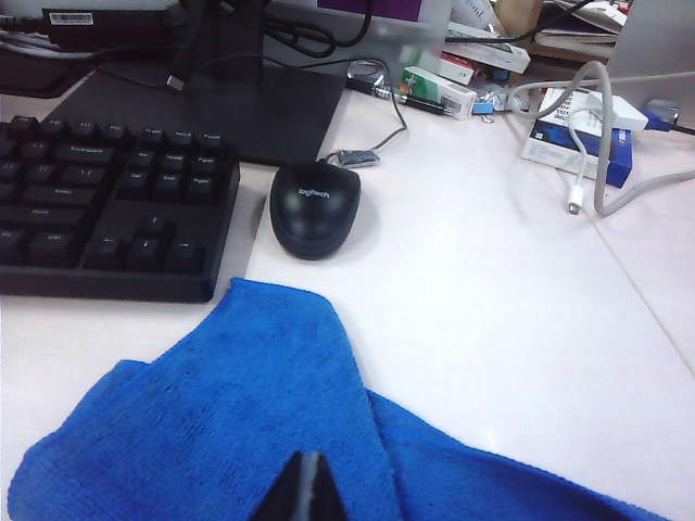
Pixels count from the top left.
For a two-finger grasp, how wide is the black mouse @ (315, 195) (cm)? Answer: about 5.7 centimeters
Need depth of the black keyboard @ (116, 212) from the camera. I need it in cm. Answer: about 28.8 centimeters
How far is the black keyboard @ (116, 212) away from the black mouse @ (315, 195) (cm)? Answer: about 11.8 centimeters
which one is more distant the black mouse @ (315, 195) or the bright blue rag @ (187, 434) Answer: the black mouse
